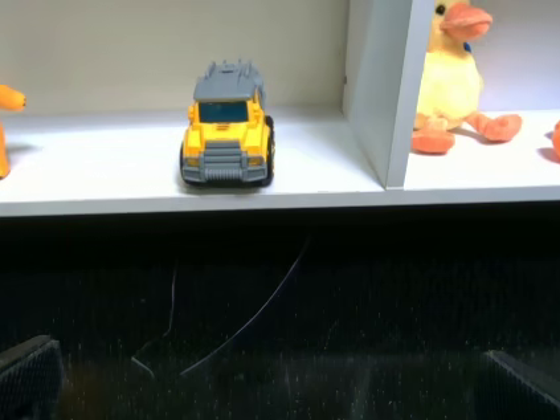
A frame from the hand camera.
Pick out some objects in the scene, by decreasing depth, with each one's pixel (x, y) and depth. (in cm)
yellow plush duck: [452, 84], 32.9 cm
yellow toy truck: [229, 135], 27.9 cm

